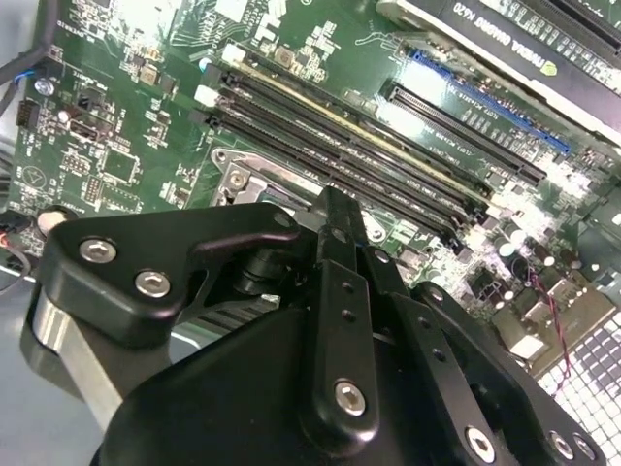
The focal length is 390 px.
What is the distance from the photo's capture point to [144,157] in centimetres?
20.0

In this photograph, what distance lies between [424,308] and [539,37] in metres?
0.147

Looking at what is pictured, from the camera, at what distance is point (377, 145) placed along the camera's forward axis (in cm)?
19.3

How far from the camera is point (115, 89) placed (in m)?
0.184

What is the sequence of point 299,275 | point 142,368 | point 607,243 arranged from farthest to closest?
point 607,243 > point 299,275 > point 142,368

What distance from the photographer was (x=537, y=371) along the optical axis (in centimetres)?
22.1

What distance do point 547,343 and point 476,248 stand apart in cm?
6.8

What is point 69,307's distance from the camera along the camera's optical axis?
0.068 m

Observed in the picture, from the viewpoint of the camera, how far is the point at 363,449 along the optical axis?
62 millimetres

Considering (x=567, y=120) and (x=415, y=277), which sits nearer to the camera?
(x=567, y=120)

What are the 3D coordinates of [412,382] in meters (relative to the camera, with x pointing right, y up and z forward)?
(0.022, -0.032, 0.079)

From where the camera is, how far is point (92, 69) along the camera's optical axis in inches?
7.09

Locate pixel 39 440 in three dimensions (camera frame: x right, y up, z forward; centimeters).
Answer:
(-19.7, -15.3, 27.8)

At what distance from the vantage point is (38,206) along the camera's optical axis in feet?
0.704

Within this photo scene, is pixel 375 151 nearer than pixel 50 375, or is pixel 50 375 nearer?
pixel 50 375

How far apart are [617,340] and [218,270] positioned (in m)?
0.204

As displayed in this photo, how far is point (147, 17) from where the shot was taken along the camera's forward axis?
0.556 feet

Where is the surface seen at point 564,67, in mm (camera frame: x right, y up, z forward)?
(75, 48, 111)

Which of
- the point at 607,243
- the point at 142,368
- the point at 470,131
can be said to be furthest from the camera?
the point at 607,243

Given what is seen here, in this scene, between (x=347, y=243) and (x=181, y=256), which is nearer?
(x=181, y=256)

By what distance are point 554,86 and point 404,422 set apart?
0.105 meters

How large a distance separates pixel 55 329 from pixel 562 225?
0.240 metres
